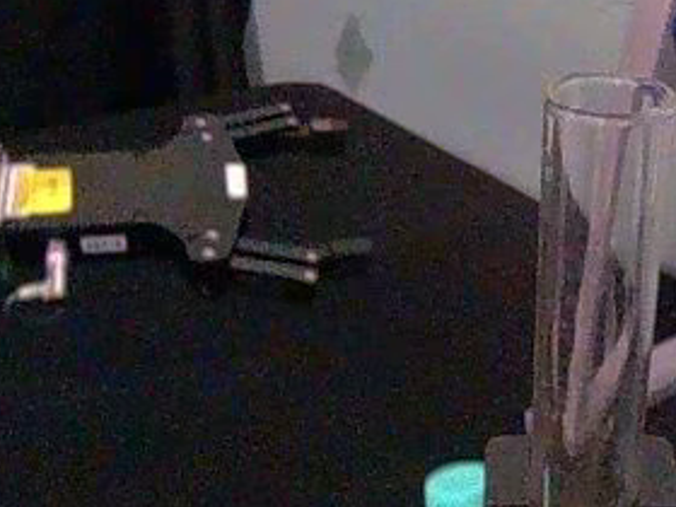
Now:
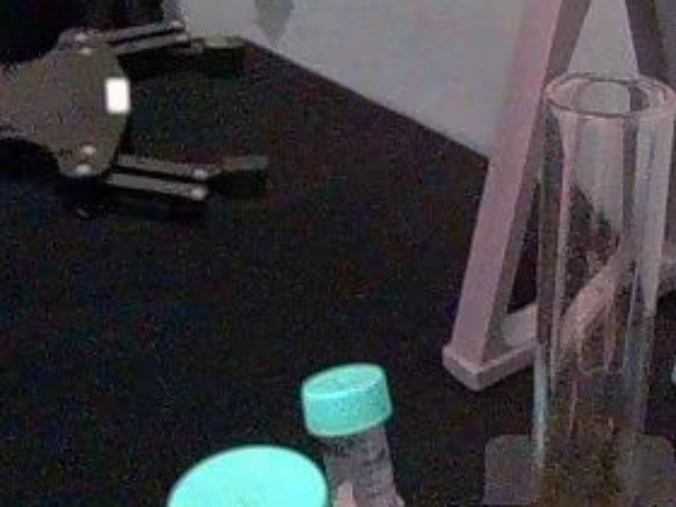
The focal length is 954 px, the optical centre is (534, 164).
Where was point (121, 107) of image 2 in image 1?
[240, 192]
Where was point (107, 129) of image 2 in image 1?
[227, 213]
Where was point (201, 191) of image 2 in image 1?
[313, 274]
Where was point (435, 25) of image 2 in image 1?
[513, 85]
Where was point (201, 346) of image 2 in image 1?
[301, 403]
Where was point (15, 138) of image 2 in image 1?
[148, 223]
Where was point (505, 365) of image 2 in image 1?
hidden
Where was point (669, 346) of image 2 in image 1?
out of view
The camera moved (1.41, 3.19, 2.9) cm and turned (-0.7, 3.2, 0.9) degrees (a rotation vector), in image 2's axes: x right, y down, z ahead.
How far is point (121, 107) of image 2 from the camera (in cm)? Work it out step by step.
Same point in image 1: (240, 192)
Lens distortion: small
With the camera's turn undone = (240, 192) rotated by (0.7, -3.2, -0.9) degrees = (181, 186)
Shift in y = 186 - 107 = 79 px
Pixels from centre = 186 - 164 = 22 px
Depth = (focal length * move down - pixels from centre * move ahead) / shift = (954 * 3.19 - 22 * 2.9) / 79 = (3043.26 - 63.8) / 79 = 2979.46 / 79 = 37.7 cm
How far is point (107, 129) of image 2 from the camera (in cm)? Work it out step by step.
Same point in image 1: (227, 213)
Lens distortion: small
With the camera's turn undone = (227, 213) rotated by (0.7, -3.2, -0.9) degrees = (168, 208)
Shift in y = 208 - 129 = 79 px
Pixels from centre = 208 - 164 = 44 px
Depth = (focal length * move down - pixels from centre * move ahead) / shift = (954 * 3.19 - 44 * 2.9) / 79 = (3043.26 - 127.6) / 79 = 2915.66 / 79 = 36.9 cm
